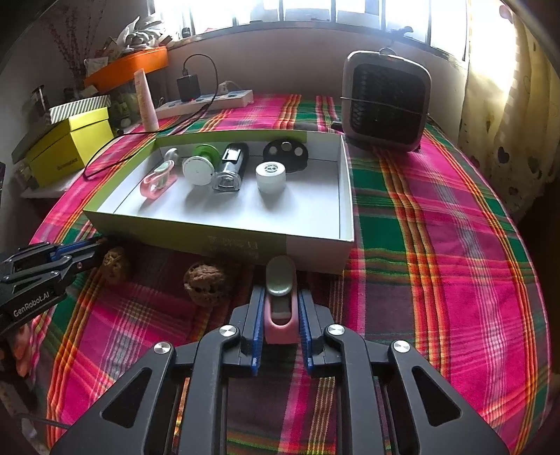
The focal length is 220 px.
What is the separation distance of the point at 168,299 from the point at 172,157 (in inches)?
6.81

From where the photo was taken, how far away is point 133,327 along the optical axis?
116mm

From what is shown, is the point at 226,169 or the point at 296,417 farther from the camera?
the point at 226,169

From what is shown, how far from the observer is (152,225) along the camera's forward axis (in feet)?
0.44

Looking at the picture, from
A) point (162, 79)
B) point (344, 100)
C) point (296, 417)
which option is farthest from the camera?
point (162, 79)

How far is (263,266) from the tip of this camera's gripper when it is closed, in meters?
0.03

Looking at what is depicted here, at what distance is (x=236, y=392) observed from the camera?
0.308 feet

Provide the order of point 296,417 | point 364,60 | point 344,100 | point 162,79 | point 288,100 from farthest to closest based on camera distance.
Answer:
point 162,79 → point 288,100 → point 344,100 → point 364,60 → point 296,417

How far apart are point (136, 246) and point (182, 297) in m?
0.08

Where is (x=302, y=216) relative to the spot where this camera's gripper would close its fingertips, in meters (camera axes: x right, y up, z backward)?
(0.018, 0.052, -0.046)

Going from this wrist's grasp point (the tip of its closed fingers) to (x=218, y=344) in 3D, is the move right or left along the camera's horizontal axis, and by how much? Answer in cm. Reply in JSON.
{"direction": "left", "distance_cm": 2.3}

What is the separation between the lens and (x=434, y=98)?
0.41m

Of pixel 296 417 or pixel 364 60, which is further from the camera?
pixel 364 60

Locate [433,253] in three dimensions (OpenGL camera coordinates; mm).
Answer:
(129, -15, -145)

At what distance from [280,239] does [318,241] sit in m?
0.02

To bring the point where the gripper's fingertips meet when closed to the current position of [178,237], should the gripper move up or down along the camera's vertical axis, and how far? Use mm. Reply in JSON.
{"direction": "up", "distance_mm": 35}

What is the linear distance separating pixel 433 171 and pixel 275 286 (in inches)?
10.34

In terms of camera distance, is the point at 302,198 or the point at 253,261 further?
the point at 302,198

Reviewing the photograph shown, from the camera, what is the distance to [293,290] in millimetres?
110

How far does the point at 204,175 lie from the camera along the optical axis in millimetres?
200

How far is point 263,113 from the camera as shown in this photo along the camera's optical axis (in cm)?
35.9

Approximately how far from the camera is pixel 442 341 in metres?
0.10

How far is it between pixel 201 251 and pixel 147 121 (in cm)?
38.1

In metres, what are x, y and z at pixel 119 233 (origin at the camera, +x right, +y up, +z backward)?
(-0.144, 0.001, -0.157)

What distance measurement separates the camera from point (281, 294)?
108 millimetres

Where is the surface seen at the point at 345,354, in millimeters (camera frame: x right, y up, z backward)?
(23, -41, -64)

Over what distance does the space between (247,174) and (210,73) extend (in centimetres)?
53.3
